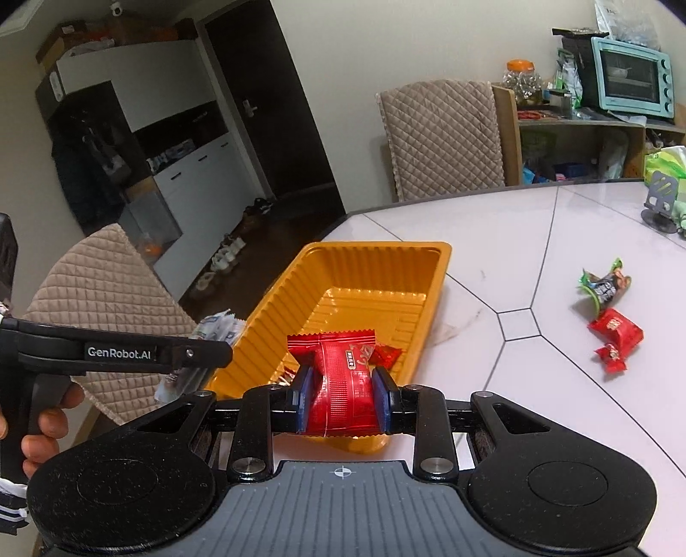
Question: What's the distance to the small red wrapped sweet @ (386, 356) from the camera position in mm? Tell me briefly.
Answer: 345 mm from the camera.

Question: Which is the more distant of pixel (313, 315) and pixel (448, 184)? Tell me briefly.
Answer: Pixel (448, 184) is further.

Question: Let me know the depth of the red foil snack packet @ (339, 377). In mm, please. Tell me briefly.
Answer: That's 134 mm.

Question: Pixel (240, 258) or the green-edged packet @ (605, 285): which one is nearer the camera? Tell me briefly.
Answer: The closer one is the green-edged packet @ (605, 285).

